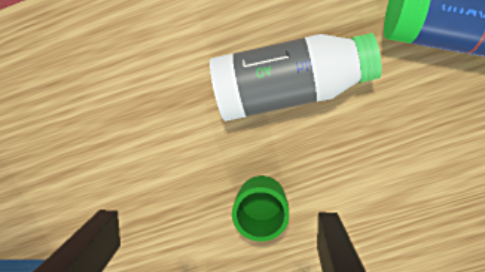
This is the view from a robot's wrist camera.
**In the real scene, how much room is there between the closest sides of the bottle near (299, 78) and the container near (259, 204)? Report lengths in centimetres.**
4.7

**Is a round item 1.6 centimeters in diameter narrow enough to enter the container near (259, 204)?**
yes

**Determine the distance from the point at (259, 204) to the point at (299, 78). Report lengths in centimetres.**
10.6

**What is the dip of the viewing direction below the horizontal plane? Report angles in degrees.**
78

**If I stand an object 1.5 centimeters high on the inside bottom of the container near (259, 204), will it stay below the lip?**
yes

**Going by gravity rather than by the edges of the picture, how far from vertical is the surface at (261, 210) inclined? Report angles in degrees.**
89

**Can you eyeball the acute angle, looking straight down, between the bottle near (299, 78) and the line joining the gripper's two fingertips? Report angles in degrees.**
12

